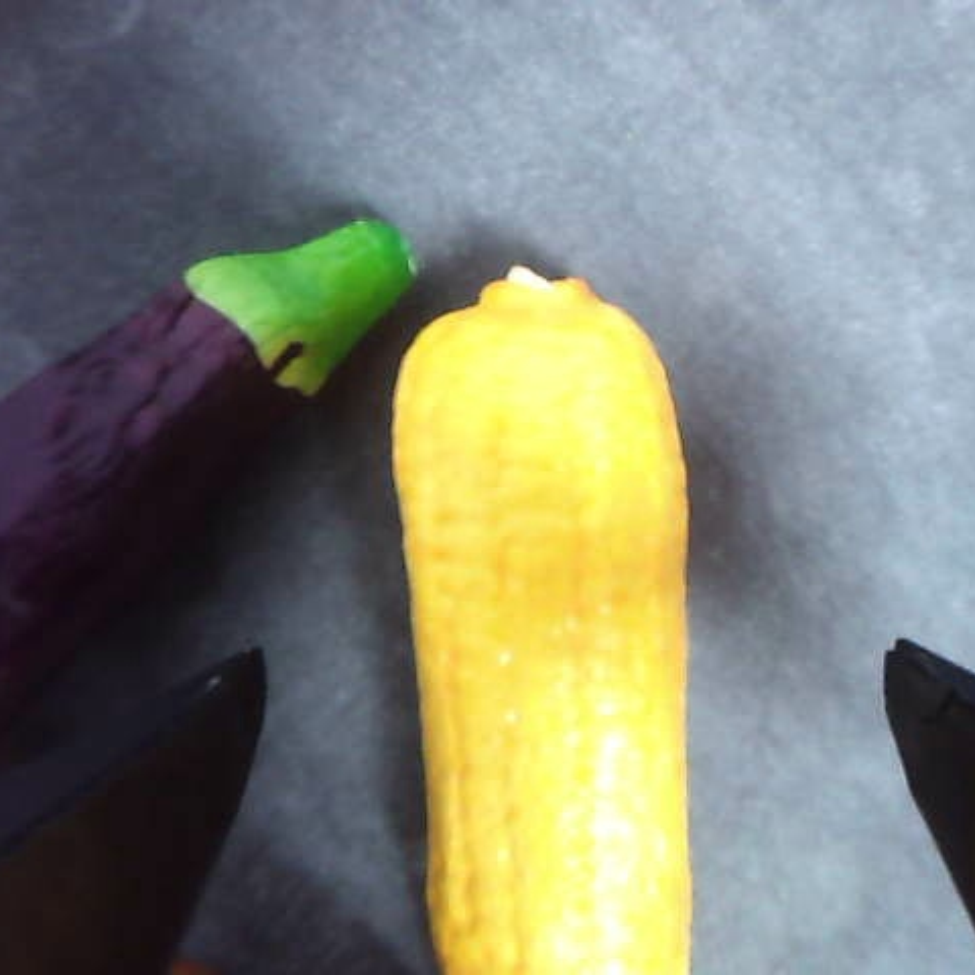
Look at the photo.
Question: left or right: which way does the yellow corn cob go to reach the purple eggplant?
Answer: left

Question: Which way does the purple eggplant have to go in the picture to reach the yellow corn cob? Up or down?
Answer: down

